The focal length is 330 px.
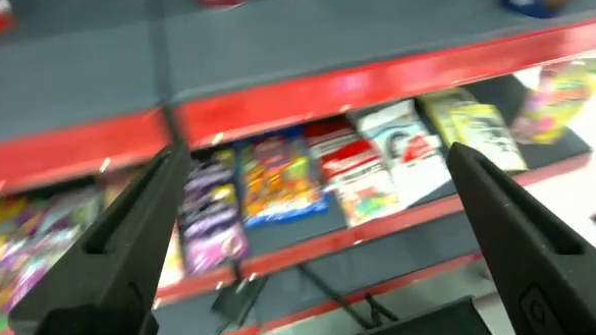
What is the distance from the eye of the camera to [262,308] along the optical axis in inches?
36.27

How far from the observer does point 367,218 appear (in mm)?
661

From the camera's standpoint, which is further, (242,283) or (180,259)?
(242,283)

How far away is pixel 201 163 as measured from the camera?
0.706 meters

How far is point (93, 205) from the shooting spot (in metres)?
0.672

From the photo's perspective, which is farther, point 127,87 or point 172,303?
point 172,303

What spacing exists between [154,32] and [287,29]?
0.141m

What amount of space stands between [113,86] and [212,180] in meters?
0.404

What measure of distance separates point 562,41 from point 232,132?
37.0cm

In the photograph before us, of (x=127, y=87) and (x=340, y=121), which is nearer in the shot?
(x=127, y=87)

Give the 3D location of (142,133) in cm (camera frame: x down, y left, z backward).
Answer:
(-2.9, 13.6, -28.9)

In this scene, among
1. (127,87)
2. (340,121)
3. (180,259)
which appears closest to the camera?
(127,87)

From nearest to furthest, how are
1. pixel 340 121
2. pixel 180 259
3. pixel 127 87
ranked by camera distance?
1. pixel 127 87
2. pixel 180 259
3. pixel 340 121

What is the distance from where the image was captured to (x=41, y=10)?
0.381m

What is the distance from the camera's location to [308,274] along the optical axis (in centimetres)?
96.6

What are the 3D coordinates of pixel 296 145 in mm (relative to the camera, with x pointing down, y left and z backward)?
(-47, 3, -725)

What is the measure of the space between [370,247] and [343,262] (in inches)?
3.80

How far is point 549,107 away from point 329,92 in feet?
2.108

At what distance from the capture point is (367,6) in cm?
37.2

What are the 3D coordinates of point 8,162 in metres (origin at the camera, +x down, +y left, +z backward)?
(-0.004, 0.241, -0.273)

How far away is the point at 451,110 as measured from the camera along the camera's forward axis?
0.801 metres

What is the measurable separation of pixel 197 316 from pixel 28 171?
0.737 meters

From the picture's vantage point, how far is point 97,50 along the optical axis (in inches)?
13.09
